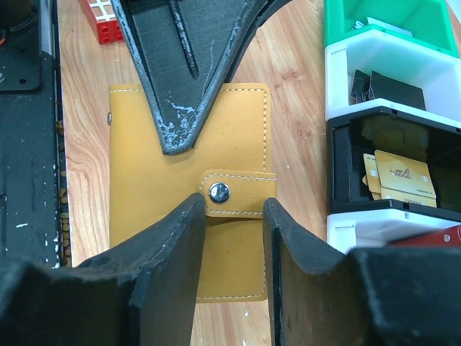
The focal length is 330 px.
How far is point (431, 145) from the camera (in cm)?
40.8
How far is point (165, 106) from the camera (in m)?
0.14
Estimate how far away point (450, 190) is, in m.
0.41
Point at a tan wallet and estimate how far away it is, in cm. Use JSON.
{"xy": [154, 179], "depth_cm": 14.9}
